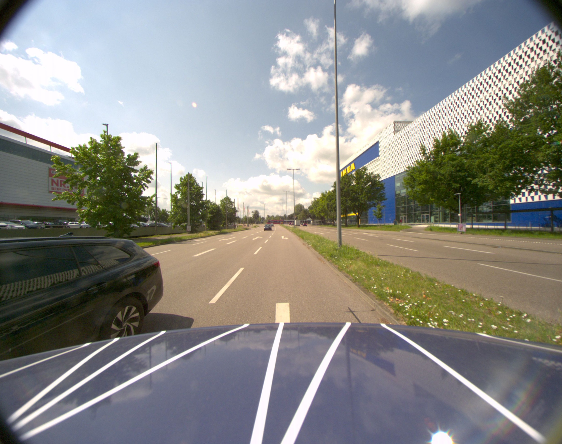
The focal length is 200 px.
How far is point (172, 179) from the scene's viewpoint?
39.5 m

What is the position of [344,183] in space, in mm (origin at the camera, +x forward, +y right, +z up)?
(48996, 15464, 9966)

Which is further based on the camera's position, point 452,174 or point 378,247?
point 452,174

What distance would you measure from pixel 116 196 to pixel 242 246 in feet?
42.1

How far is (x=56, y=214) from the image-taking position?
215ft

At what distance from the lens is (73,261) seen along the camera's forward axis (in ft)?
7.14

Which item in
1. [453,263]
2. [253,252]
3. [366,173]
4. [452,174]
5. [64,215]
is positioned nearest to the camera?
[453,263]

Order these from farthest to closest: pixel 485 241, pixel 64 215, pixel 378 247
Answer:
pixel 64 215
pixel 485 241
pixel 378 247

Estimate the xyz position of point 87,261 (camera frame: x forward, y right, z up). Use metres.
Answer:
(2.32, -2.28, -0.43)

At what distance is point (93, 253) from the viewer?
8.19ft

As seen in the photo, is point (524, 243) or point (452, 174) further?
point (452, 174)

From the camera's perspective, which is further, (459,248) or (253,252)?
(459,248)

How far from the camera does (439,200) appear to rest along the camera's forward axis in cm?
2604

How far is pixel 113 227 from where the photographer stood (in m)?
18.9

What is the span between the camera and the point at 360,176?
154 feet

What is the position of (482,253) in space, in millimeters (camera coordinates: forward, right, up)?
(10453, 10630, -1578)

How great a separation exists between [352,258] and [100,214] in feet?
71.6

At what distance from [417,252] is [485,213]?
2923 centimetres

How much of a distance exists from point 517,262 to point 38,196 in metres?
100

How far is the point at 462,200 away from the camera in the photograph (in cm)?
2724

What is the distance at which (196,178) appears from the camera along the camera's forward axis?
3424cm

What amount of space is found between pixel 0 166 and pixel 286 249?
285 ft

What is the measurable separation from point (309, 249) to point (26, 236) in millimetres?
22793
